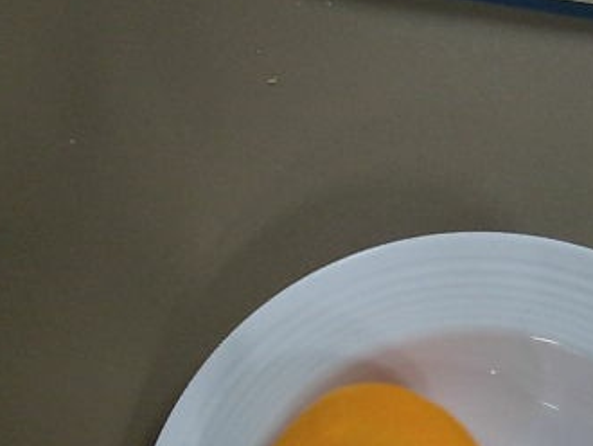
From where the picture was taken, the spot at (184, 74) is about 308 mm away.
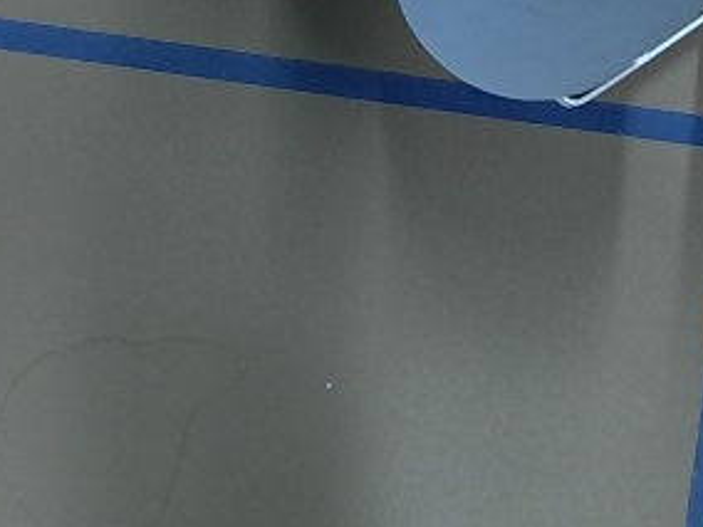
From where the picture was taken, the spot at (253, 402) is about 376 mm away.
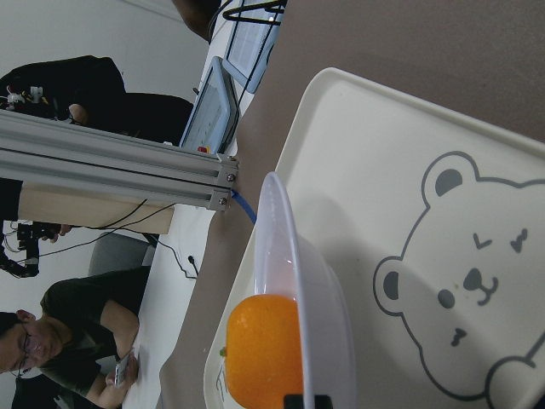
From where the picture was taken, the spot at (157, 184) is about 442 mm away.
